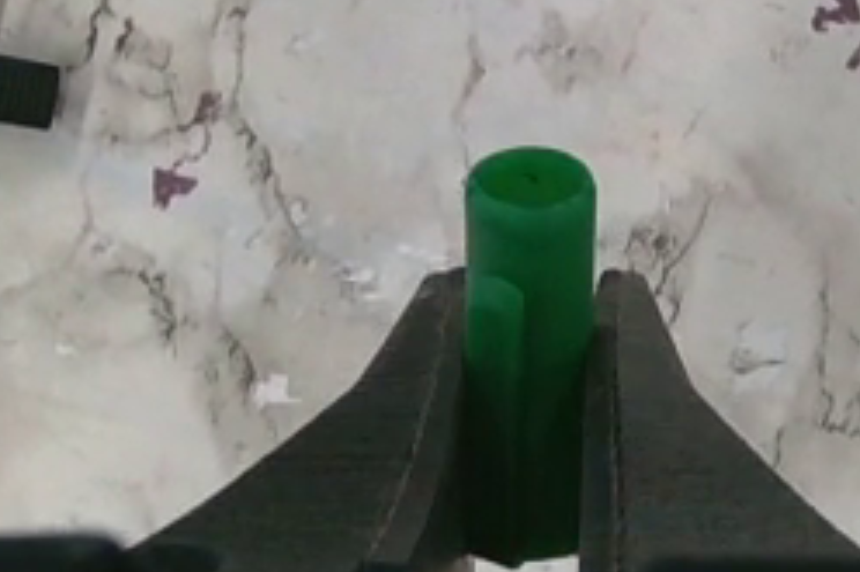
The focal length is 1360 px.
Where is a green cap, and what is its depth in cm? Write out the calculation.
Location: (532, 237)
Edges: (467, 356), (589, 357)
Span in the image = √((589 - 467)² + (357 - 356)²) = 122 px
Physical span ≈ 1.0 cm
Distance from the camera = focal length × physical span / span in the image = 1360 × 1.0 / 122 = 11.1 cm
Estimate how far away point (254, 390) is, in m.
0.267
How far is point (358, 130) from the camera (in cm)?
26.8
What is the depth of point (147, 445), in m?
0.268
